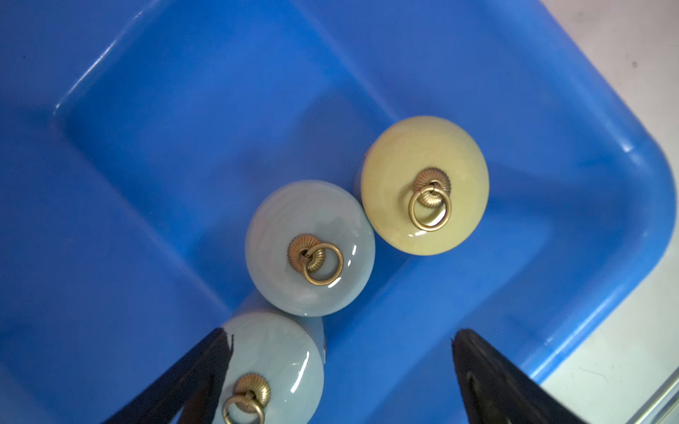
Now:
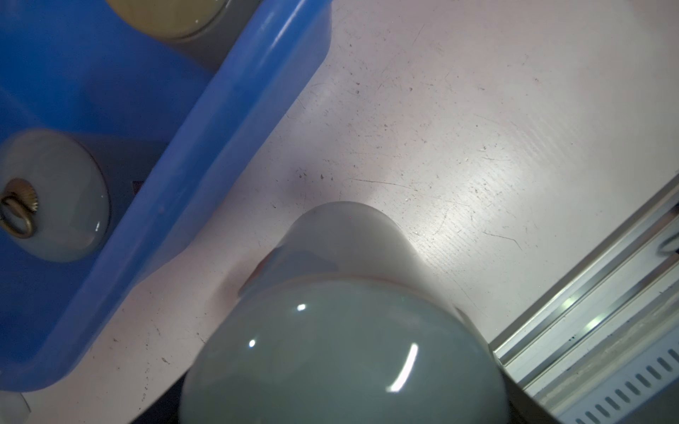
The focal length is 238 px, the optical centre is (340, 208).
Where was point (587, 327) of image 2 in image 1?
out of view
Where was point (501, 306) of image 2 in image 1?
out of view
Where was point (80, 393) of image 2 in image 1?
out of view
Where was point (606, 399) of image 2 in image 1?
out of view
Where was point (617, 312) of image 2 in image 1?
out of view
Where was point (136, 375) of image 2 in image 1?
out of view
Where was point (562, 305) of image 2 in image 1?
out of view
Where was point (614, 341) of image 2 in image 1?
out of view
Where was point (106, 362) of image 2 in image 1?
out of view
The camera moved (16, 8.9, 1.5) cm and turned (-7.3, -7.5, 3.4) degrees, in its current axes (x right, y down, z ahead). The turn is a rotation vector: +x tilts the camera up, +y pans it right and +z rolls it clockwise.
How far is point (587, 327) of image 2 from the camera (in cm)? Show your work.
Same point in image 1: out of view, so can't triangulate
Estimated depth ~ 21.7 cm
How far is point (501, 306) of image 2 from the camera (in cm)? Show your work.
Same point in image 1: out of view, so can't triangulate
Estimated depth ~ 22.3 cm
